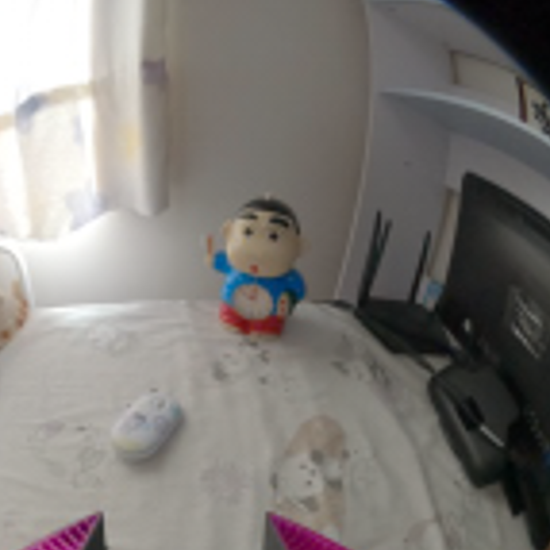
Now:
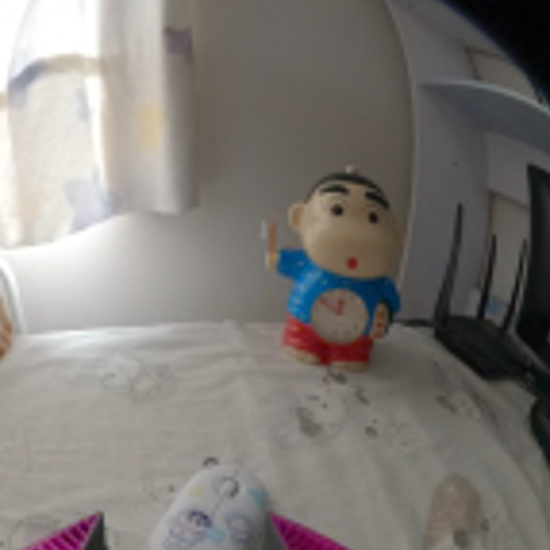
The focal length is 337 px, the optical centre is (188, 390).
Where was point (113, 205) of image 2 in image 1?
[102, 205]
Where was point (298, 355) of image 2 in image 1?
[226, 327]
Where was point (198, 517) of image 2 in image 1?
[138, 416]
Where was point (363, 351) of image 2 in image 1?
[275, 325]
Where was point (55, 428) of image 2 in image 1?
[62, 372]
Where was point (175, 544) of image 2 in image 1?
[125, 429]
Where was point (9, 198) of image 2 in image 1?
[21, 202]
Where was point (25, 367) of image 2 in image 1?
[39, 333]
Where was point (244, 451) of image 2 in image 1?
[174, 387]
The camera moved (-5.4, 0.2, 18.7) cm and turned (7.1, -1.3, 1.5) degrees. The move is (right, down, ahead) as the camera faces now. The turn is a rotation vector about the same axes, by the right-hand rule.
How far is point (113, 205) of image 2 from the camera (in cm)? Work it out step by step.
Same point in image 1: (102, 205)
Lens distortion: too large to triangulate
Depth by eye ≈ 52.1 cm
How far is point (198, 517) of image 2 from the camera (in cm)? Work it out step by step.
Same point in image 1: (138, 416)
Lens distortion: too large to triangulate
Depth by eye ≈ 20.1 cm
